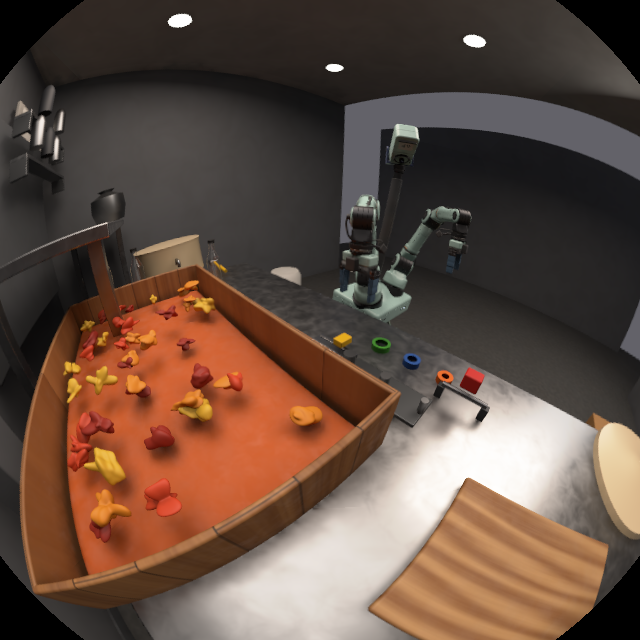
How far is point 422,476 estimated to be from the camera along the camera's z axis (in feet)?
1.266

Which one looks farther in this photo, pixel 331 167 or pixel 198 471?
pixel 331 167

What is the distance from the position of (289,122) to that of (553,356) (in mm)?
4865

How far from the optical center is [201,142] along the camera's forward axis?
2.014 metres

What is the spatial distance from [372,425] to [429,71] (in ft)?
11.395

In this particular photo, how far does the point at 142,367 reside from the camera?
564mm

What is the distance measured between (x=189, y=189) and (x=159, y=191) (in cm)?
36.7

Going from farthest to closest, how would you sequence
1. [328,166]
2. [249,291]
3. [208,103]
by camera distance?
[328,166] > [208,103] > [249,291]

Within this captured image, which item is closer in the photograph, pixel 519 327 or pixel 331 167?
pixel 519 327

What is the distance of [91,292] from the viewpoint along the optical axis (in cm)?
178.7

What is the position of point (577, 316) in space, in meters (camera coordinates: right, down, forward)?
(4.879, -0.066, 2.638)

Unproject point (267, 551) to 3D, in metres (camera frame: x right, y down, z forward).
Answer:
(-0.087, 0.383, 0.257)

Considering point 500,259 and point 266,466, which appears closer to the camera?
point 266,466

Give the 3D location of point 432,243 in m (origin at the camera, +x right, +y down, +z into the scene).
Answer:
(2.462, -1.674, 4.666)

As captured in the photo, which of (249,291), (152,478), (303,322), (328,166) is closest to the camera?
(152,478)

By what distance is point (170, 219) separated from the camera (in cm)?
220.1

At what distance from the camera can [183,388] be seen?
518 mm

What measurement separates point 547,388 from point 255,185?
4.232 metres

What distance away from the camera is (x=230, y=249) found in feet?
9.566

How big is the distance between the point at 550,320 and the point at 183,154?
6.191m

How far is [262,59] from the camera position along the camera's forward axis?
1491 millimetres

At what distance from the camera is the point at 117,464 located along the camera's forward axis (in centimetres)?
25.9

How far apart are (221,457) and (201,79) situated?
11.578 feet
